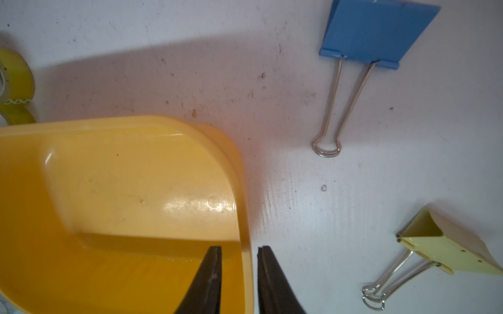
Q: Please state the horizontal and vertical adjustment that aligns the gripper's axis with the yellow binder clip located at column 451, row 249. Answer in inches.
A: Move the gripper 5.9 inches right and 1.0 inches down.
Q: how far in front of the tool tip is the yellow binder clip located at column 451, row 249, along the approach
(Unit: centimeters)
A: About 2.5 centimeters along the axis.
